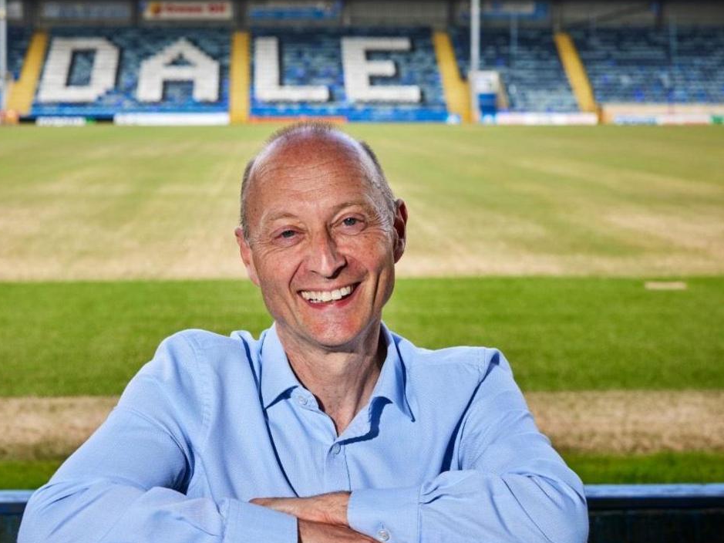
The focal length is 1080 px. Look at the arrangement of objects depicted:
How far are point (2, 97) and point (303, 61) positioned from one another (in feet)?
51.8

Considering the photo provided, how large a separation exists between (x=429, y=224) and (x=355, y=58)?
44686 millimetres

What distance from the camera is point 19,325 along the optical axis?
8116 mm

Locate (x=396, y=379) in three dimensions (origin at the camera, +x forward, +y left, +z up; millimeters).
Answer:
(2308, -73, -228)

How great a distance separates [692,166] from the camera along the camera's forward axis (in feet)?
75.9

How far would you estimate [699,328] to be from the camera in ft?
27.1

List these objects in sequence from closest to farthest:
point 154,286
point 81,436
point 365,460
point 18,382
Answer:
point 365,460, point 81,436, point 18,382, point 154,286

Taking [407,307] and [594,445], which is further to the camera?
[407,307]

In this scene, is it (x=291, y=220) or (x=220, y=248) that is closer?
(x=291, y=220)

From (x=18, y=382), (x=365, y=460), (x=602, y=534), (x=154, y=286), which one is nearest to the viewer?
(x=365, y=460)

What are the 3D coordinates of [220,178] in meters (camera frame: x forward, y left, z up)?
(20.11, 2.65, 1.74)

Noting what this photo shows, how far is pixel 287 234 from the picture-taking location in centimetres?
234

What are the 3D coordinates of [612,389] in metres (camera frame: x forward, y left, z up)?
(6.66, -1.51, -0.71)

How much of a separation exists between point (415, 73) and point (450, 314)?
4927 centimetres

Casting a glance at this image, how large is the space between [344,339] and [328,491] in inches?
12.5

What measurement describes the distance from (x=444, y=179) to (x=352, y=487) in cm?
1803

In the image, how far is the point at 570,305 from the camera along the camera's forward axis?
904cm

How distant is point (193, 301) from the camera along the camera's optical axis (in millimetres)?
9004

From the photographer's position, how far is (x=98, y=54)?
5703 cm

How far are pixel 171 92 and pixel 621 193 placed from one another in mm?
39862

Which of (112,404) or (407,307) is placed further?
(407,307)

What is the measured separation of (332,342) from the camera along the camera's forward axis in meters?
2.31

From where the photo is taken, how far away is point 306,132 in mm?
2344
